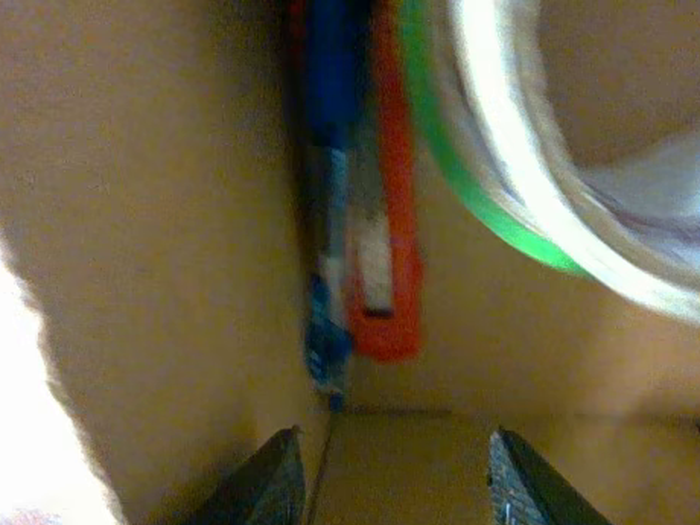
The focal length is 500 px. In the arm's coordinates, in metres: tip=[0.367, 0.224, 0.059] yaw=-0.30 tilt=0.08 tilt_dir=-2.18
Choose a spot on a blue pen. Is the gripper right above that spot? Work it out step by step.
Blue pen: pixel (327, 67)
Going straight down, the gripper lands at: (404, 295)
Error right in the picture ≈ -0.017 m
Error up in the picture ≈ 0.064 m
Picture right, in the arm's axes = (cos(yaw), sin(yaw)) = (cos(-0.30), sin(-0.30)) = (0.955, -0.296)
Picture up, in the arm's axes = (-sin(yaw), cos(yaw)) = (0.296, 0.955)
Move = error right × picture right + error up × picture up = -0.017 × (0.955, -0.296) + 0.064 × (0.296, 0.955) = (0.003, 0.066) m
New position = tip + move = (0.367, 0.224) + (0.003, 0.066) = (0.370, 0.290) m
Distance to move = √(0.003² + 0.066²) = 0.066 m
Lined up (within 0.02 m)? 0.066 ≥ 0.02, so no
